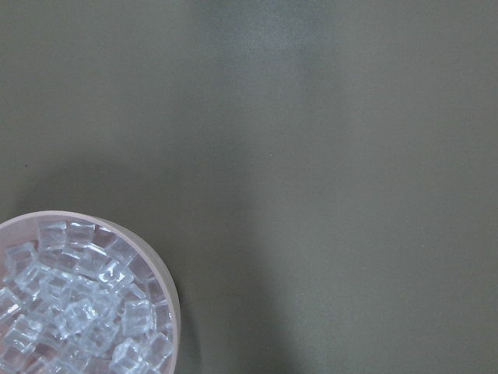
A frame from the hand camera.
- the ice at (x=137, y=315) grip opening: 1.0 in
